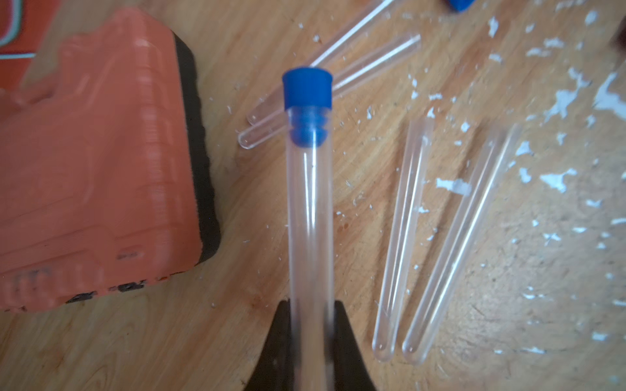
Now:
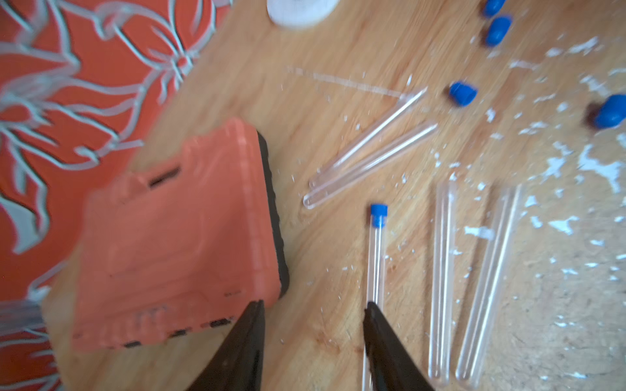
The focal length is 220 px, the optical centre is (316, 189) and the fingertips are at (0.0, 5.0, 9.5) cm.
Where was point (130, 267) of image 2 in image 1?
[5, 217]
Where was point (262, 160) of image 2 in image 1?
[182, 79]
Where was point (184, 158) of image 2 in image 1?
[62, 65]
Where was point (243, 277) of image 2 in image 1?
[142, 234]
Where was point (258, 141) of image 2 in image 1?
[176, 51]
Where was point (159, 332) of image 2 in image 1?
[46, 298]
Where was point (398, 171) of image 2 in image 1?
[362, 104]
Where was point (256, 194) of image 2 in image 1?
[165, 123]
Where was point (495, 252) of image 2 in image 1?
[469, 211]
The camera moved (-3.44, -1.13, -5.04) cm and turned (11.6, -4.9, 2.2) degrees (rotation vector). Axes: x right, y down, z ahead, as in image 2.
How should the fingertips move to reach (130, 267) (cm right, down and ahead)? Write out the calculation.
Match in image 1: (5, 217)
Lens distortion: small
Corrected for the turn = (5, 217) rotated by (-11.6, 4.9, -2.2) degrees = (44, 270)
Disparity in x = 44 - 130 = -86 px
Pixels from centre = 44 - 316 = -272 px
Depth = (focal length * move right - pixels from centre * move ahead) / disparity = (220 * (-3.44) - (-272) * (-5.04)) / (-86) = (-756.8 - 1370.88) / (-86) = -2127.68 / (-86) = 24.7 cm
Right of the camera ~ -21.0 cm
Down from the camera ~ 8.3 cm
Offset = (right, down, depth) - fingertips = (-21.0, 8.3, 24.7) - (0.0, 5.0, 9.5) = (-21.0, 3.3, 15.2) cm
Between the fingers? no
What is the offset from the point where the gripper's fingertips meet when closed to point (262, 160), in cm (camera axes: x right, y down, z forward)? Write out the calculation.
Match in image 1: (182, 79)
Lens distortion: small
Corrected for the turn = (182, 79) rotated by (-11.6, 4.9, -2.2) degrees = (212, 138)
Disparity in x = 212 - 262 = -50 px
Pixels from centre = 212 - 316 = -104 px
Depth = (focal length * move right - pixels from centre * move ahead) / disparity = (220 * (-3.44) - (-104) * (-5.04)) / (-50) = (-756.8 - 524.16) / (-50) = -1280.96 / (-50) = 25.6 cm
Right of the camera ~ -6.3 cm
Down from the camera ~ -3.1 cm
Offset = (right, down, depth) - fingertips = (-6.3, -3.1, 25.6) - (0.0, 5.0, 9.5) = (-6.3, -8.1, 16.1) cm
Between the fingers? no
